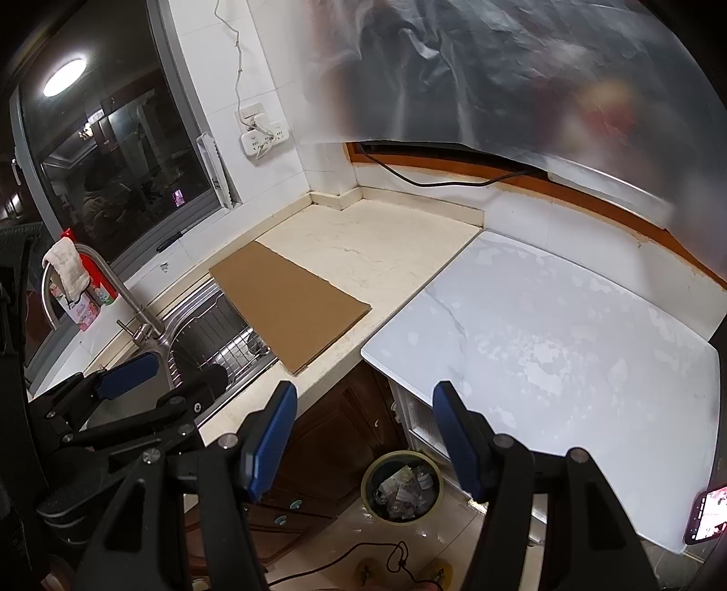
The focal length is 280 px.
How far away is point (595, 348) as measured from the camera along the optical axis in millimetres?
301

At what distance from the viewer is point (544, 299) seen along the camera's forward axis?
1.271ft

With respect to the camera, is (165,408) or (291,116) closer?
(165,408)

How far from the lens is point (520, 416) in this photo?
11.06 inches

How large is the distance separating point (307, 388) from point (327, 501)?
1.746ft

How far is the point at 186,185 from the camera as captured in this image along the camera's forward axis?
2.183ft

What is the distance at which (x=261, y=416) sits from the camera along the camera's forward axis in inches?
3.55

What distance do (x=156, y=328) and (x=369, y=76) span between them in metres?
0.744

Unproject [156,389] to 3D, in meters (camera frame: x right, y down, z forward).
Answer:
(-0.569, 0.211, 0.581)

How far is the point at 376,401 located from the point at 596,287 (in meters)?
0.506

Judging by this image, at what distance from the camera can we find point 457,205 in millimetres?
568

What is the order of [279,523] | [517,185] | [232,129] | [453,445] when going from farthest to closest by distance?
[232,129], [279,523], [517,185], [453,445]

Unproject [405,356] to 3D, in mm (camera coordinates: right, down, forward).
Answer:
(58, 61, 383)

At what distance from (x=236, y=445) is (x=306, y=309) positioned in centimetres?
41.8

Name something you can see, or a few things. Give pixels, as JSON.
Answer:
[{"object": "phone", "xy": [704, 514]}]

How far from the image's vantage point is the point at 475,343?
14.48 inches

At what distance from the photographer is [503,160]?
423 millimetres

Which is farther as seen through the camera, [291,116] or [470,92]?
[291,116]
